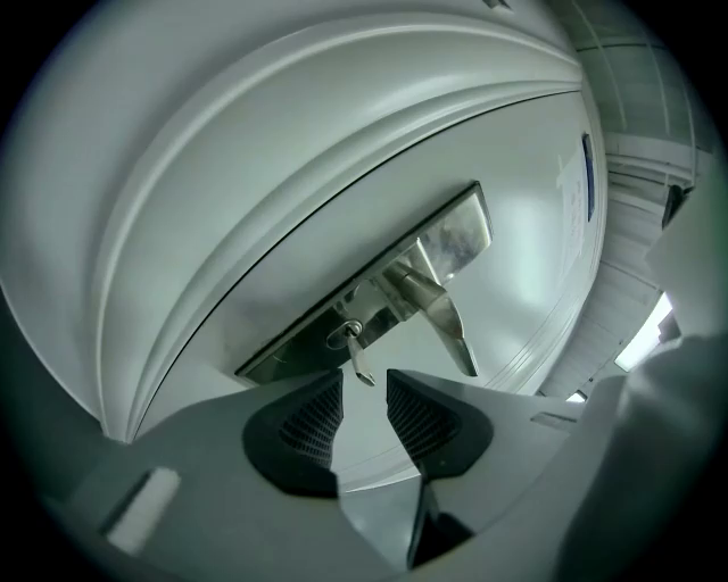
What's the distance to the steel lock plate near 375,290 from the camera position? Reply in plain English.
It's 0.137 m away.
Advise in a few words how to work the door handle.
Grip the lever and turn it
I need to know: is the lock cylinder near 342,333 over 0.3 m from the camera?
nope
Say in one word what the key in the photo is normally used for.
Unlocking
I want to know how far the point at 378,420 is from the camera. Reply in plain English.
I'd estimate 0.254 m.
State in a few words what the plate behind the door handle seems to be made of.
Shiny metal
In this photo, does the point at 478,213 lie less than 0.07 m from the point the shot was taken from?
nope
